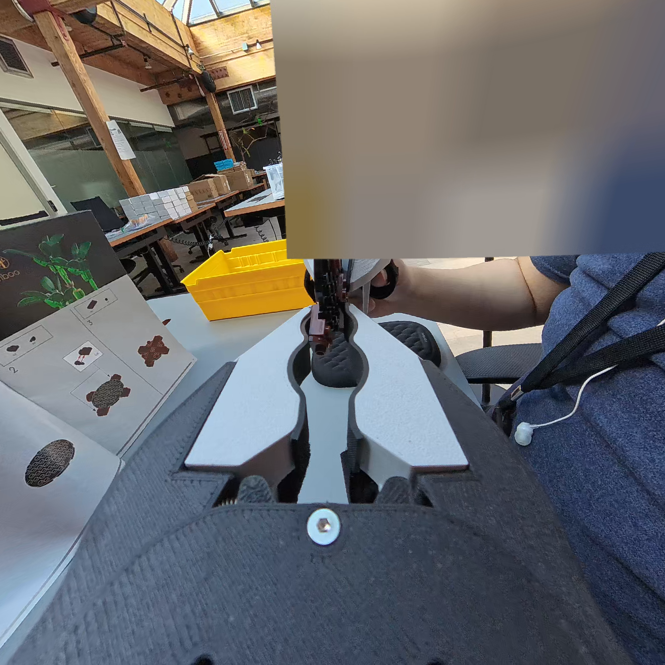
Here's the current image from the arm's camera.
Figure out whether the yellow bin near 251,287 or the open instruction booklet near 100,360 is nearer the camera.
the open instruction booklet
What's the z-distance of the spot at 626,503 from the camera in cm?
approx. 17.6 cm
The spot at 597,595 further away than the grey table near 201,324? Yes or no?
no
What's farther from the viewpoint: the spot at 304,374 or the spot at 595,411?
the spot at 595,411
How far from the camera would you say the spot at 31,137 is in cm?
approx. 403.7 cm
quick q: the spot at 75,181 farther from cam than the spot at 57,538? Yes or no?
yes
